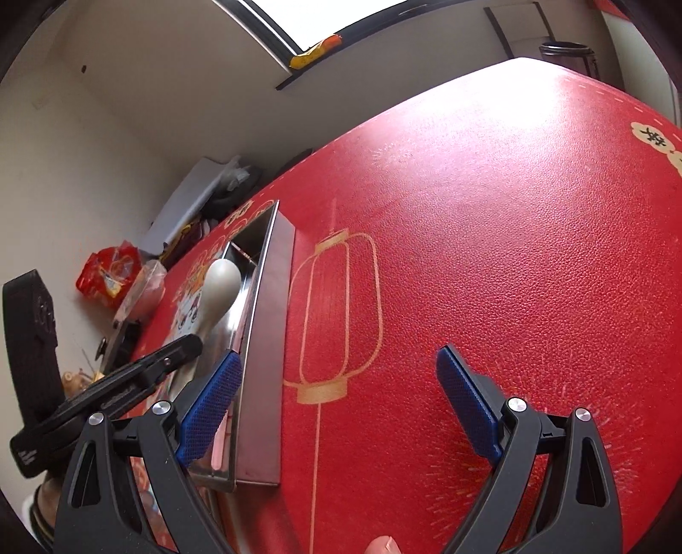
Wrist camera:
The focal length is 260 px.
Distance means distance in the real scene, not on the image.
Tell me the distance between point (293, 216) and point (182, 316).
26.5 cm
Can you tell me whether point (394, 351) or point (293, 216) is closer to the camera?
Point (394, 351)
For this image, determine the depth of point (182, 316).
40.4 cm
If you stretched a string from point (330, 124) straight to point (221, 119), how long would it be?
53.8 cm
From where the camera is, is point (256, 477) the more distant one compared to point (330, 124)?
No
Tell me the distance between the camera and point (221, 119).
101.0 cm
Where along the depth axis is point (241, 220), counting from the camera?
49.7 cm
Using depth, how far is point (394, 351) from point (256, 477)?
10.8 cm
